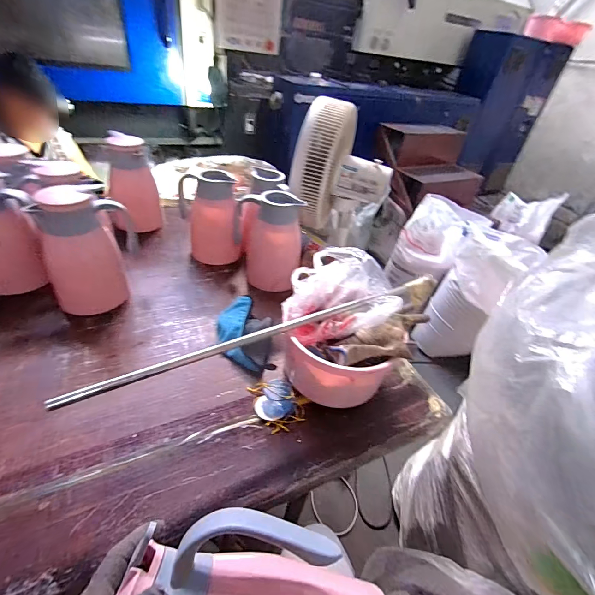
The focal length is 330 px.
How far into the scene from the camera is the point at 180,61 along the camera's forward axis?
66.48 inches

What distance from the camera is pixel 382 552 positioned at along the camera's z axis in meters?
0.597

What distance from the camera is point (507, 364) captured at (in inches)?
20.82

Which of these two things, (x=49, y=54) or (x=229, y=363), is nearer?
(x=229, y=363)

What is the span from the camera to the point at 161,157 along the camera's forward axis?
7.087 feet

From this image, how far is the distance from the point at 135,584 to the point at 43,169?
0.801m

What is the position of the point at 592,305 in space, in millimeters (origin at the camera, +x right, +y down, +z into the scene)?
(491, 13, 542)

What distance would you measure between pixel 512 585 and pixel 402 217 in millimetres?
1990

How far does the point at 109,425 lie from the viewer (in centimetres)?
52.7

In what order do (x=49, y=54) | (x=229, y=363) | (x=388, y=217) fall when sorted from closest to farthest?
(x=229, y=363) < (x=49, y=54) < (x=388, y=217)

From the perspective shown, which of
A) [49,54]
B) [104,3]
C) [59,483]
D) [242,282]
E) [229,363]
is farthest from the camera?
[49,54]

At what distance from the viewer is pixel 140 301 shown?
76.7 centimetres

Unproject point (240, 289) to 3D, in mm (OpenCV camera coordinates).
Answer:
(-155, -22, 893)

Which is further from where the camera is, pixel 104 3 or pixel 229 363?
pixel 104 3

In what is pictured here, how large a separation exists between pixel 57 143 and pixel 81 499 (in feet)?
5.291

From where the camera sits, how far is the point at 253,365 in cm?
64.6

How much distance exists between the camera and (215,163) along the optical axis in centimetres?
214.3

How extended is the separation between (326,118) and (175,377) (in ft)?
2.280

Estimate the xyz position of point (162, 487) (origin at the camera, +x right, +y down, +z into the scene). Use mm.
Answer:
(-195, 274, 471)

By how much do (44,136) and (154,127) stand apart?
702 millimetres

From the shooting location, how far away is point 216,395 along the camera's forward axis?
0.595m

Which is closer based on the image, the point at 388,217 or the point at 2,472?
the point at 2,472

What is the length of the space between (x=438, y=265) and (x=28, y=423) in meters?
1.710
